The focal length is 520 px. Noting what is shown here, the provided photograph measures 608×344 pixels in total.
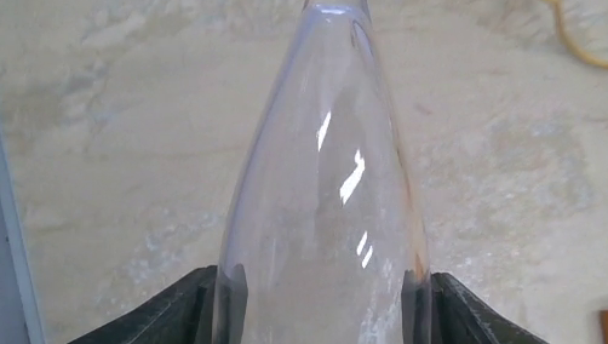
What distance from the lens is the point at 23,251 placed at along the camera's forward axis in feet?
1.121

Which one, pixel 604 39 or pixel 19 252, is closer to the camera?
pixel 19 252

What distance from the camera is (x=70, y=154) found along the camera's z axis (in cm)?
35.8

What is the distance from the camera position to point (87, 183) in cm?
35.3

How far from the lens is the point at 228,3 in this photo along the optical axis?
393mm

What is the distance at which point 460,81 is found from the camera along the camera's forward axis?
1.270ft

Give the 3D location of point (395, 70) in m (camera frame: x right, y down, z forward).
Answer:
(0.069, -0.075, 0.385)

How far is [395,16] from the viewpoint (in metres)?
0.398

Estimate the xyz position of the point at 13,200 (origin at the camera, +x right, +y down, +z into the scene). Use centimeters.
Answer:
(-18.5, 1.9, 35.0)

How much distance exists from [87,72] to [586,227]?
371mm

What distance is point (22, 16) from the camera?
38.2cm

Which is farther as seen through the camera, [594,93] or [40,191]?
[594,93]

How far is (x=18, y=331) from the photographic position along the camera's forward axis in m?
0.329

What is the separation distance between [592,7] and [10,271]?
0.471 m

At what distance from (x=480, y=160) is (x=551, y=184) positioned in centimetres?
5.7

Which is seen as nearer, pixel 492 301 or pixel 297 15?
pixel 492 301

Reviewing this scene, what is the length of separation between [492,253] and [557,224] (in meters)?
0.056
